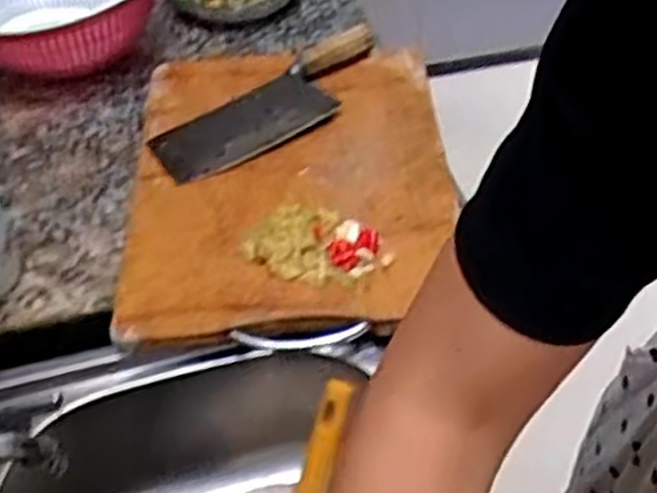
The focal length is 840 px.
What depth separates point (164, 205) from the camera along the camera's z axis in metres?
0.760

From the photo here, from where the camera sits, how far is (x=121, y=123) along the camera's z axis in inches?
34.89

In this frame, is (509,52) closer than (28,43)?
No

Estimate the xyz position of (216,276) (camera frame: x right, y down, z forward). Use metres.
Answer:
(-0.092, 0.025, 0.700)

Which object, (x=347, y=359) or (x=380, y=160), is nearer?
(x=347, y=359)

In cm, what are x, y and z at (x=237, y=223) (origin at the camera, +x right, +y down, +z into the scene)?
(-7.9, -2.0, 74.4)

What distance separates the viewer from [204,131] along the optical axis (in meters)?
0.830

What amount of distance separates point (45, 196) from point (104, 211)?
0.063 meters

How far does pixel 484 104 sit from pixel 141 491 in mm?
1582

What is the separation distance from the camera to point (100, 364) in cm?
68.3

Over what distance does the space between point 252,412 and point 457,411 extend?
0.425 metres

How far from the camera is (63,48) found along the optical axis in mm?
882

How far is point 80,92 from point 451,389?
28.14 inches

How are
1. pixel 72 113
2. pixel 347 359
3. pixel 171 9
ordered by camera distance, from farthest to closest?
pixel 171 9
pixel 72 113
pixel 347 359

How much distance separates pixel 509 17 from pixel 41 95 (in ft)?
4.668

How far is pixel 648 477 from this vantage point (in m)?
0.546

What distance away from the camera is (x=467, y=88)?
2126 mm

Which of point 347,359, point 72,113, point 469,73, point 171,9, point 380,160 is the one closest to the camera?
point 347,359

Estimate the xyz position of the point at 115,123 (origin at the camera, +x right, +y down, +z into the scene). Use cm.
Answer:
(-22.1, -12.8, 88.9)

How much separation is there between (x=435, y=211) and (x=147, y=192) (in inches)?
10.33

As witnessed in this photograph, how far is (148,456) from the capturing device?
72.9 centimetres

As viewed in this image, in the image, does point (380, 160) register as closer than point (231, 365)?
No

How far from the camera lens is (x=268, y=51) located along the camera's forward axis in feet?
3.120
